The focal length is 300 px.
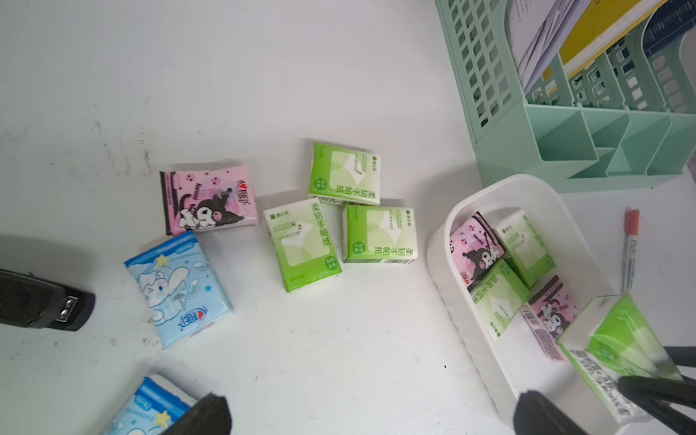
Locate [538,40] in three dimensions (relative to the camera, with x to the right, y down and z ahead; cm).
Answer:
(18.8, -16.2, 29.2)

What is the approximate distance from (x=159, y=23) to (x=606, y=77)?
0.535 m

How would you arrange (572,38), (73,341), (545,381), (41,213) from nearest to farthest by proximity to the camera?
(73,341)
(41,213)
(545,381)
(572,38)

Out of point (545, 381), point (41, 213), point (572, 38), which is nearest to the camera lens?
point (41, 213)

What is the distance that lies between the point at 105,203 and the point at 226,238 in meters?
0.104

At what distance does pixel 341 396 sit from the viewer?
0.276 m

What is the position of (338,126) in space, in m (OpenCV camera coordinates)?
(-0.009, -0.099, 0.365)

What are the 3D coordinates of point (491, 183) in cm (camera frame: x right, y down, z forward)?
(17.9, -3.9, 36.7)

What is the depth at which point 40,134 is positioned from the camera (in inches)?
11.75

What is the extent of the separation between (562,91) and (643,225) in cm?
25.8

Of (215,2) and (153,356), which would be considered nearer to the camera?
(153,356)

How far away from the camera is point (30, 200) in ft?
0.919

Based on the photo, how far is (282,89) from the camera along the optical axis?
36.5cm

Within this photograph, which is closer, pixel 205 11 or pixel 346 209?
pixel 346 209

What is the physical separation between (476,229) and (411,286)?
0.303 ft

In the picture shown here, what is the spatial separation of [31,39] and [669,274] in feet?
2.670

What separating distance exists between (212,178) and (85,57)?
18.1 cm

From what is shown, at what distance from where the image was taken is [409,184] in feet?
1.187

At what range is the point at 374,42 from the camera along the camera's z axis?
41.7cm

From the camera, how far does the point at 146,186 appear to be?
302mm

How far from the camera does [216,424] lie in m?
0.090

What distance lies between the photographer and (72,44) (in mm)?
330
